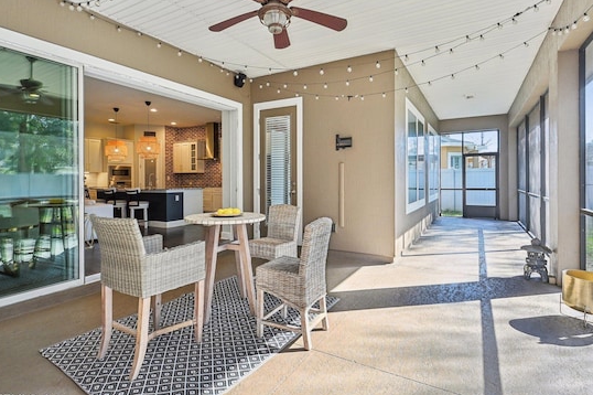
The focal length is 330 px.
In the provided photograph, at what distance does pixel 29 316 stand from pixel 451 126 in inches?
416

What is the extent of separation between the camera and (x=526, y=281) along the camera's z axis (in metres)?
3.90

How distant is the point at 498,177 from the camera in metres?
9.43

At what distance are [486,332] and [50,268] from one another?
4024 mm

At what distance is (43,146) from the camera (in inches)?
124

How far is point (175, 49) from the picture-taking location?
4.44 metres

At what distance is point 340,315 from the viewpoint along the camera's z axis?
9.74 feet

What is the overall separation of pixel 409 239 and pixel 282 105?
322 cm

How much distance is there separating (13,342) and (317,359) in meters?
2.24

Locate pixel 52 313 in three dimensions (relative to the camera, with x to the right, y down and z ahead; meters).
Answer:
(-2.18, 1.03, 2.95)

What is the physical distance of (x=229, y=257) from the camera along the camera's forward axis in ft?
16.6

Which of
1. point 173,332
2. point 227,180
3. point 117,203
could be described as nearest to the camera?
point 173,332

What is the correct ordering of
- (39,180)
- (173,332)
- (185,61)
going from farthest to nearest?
(185,61) → (39,180) → (173,332)

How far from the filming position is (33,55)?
9.98ft

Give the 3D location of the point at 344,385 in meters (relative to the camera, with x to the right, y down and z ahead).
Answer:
(0.28, 1.10, 1.97)

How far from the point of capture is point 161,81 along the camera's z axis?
4.24 m

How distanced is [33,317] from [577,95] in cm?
572

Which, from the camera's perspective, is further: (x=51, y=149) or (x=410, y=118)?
(x=410, y=118)

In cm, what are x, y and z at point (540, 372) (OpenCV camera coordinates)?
(153, 109, 211)

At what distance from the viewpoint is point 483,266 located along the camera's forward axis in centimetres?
457

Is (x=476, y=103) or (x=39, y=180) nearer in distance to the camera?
(x=39, y=180)

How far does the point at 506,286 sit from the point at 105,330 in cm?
394

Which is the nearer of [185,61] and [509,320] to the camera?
[509,320]
